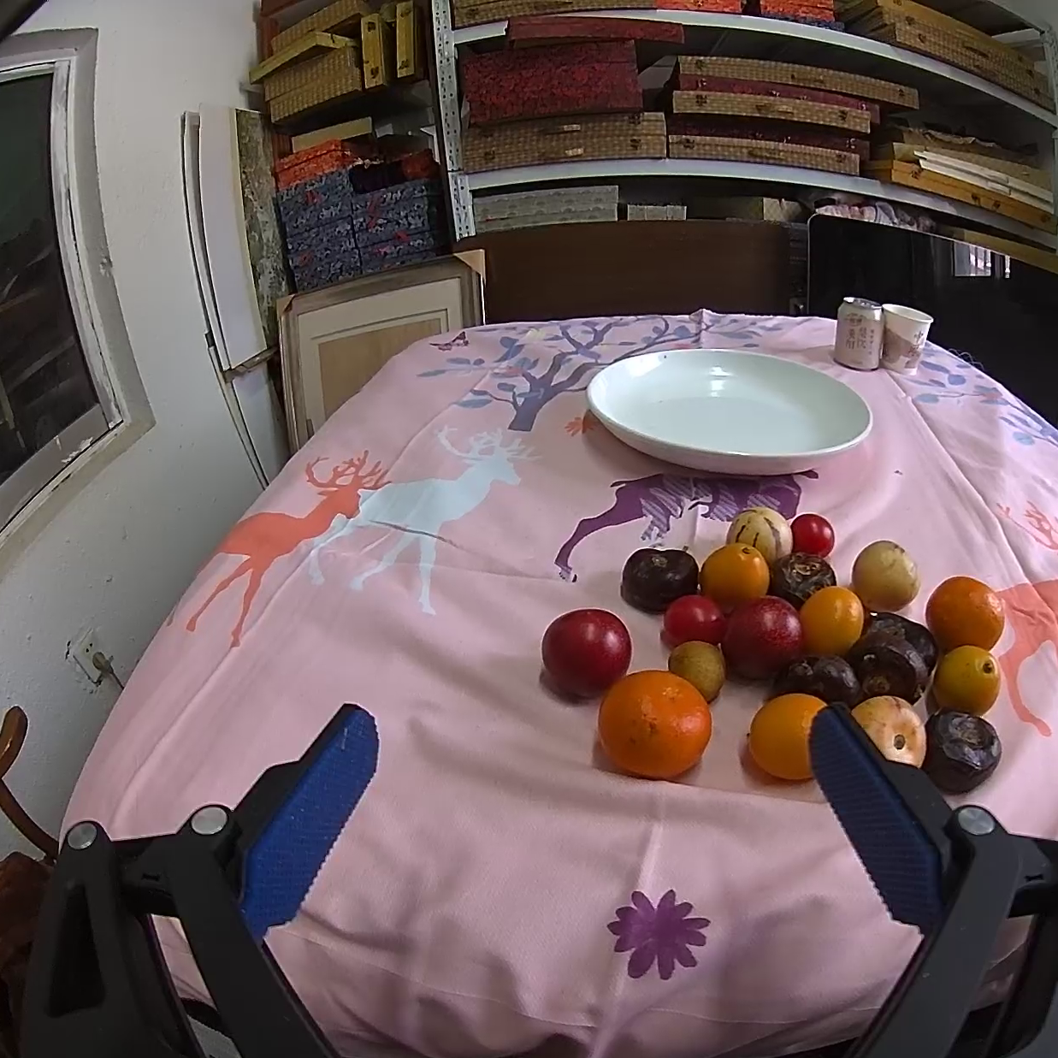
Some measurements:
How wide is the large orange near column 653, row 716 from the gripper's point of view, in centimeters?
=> 4.4 cm
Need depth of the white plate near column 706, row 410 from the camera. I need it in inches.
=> 18.8 in
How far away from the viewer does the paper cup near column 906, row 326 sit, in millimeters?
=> 540 mm
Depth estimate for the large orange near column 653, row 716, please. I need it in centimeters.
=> 19.2 cm
